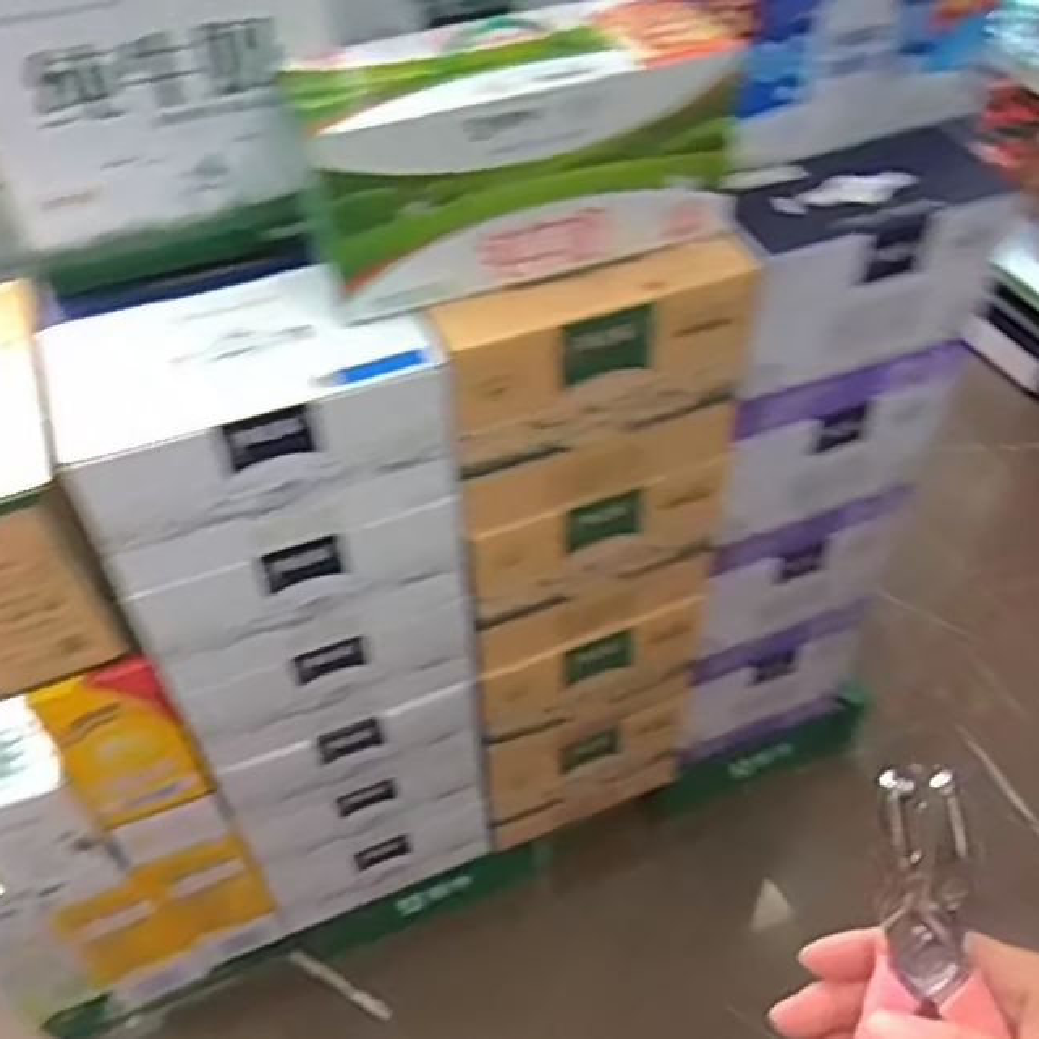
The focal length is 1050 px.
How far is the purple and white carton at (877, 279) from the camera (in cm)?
99.4
